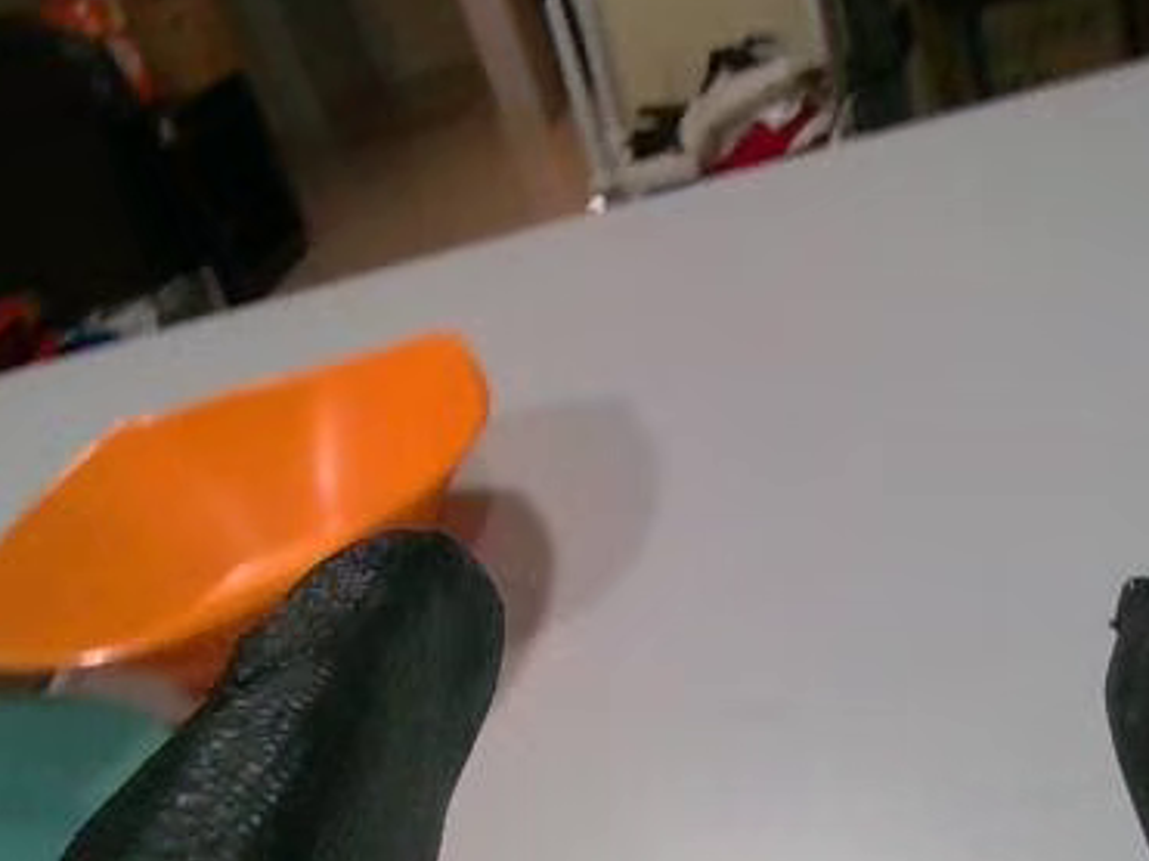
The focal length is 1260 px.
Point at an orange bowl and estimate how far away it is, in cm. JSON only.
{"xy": [184, 521], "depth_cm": 44.0}
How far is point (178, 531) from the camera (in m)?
0.438
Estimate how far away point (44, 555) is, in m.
0.408
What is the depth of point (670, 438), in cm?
45.6
